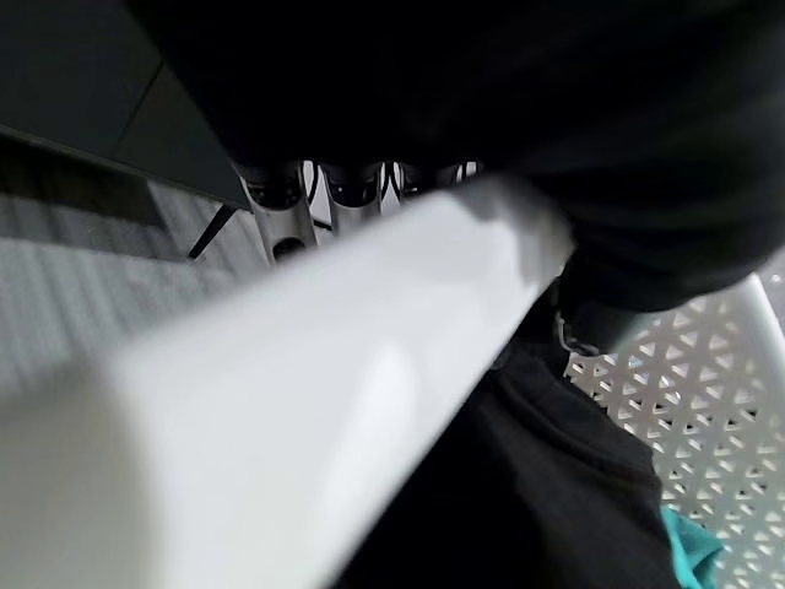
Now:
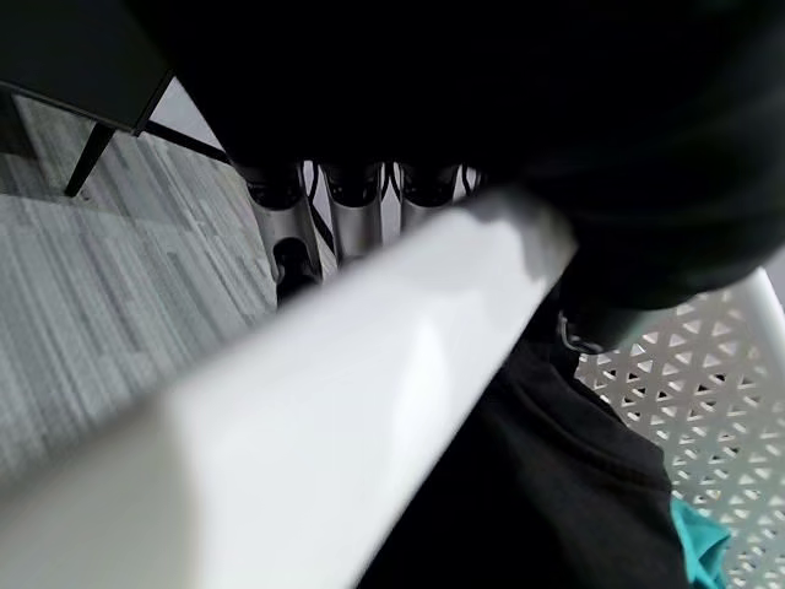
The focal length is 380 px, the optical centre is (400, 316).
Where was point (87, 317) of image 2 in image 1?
hidden
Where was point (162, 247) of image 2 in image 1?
hidden
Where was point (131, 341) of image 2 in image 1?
hidden
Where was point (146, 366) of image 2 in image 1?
hidden
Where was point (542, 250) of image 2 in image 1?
moved
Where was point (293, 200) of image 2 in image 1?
on the gripper
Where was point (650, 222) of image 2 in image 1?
on the gripper
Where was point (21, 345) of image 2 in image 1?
hidden
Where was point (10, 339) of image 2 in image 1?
hidden
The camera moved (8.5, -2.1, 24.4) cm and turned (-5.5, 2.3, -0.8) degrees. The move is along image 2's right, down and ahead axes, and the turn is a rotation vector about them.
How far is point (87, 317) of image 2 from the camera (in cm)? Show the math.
In image 1: hidden, so can't triangulate
Depth by eye ≈ 75.1 cm
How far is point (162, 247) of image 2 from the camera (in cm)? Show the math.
In image 1: hidden, so can't triangulate
Depth by eye ≈ 99.2 cm
